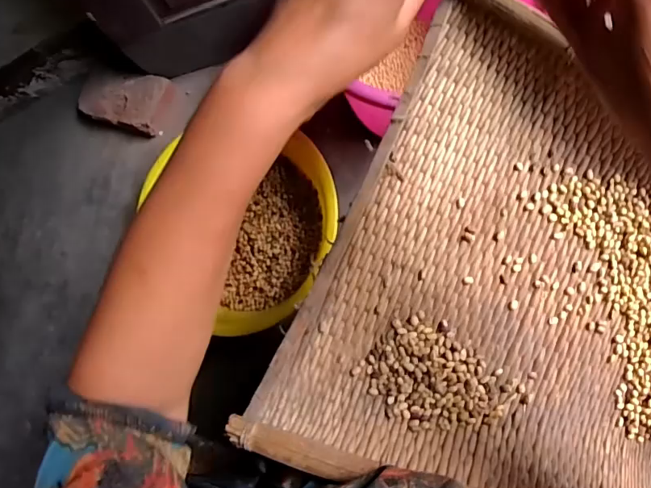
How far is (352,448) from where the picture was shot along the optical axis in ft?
1.24

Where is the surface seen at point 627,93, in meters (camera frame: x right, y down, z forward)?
(0.124, -0.067, 0.176)

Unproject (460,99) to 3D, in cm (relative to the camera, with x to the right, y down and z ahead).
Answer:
(11.7, -13.2, 42.7)

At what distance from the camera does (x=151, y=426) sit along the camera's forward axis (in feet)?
0.85

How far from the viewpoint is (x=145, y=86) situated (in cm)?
95.6

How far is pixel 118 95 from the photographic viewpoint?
96.3cm

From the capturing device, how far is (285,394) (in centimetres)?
40.7

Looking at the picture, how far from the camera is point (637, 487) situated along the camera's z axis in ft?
1.12

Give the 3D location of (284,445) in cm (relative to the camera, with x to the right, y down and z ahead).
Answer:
(-4.0, 15.4, 37.0)

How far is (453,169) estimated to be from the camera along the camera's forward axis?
1.406ft

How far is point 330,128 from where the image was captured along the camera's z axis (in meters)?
0.91

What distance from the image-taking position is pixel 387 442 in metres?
0.38
